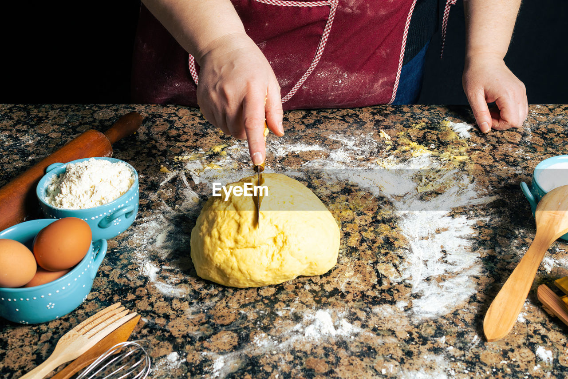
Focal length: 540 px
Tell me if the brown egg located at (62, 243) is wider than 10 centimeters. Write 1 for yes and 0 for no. 0
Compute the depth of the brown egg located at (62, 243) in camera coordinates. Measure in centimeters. 50.8
